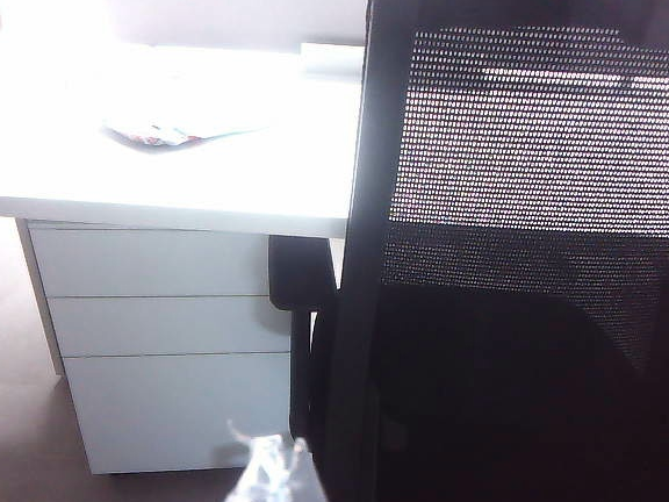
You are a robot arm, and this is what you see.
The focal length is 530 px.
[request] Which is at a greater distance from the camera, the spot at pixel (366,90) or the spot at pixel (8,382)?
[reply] The spot at pixel (8,382).
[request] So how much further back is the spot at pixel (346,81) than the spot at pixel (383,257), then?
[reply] About 0.562m.
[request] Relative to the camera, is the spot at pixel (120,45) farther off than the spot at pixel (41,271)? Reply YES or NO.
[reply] YES.
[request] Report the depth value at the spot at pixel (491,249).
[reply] About 0.457m.
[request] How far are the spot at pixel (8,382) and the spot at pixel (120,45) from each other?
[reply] About 0.843m.
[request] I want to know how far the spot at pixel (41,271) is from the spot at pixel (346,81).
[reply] About 0.631m.
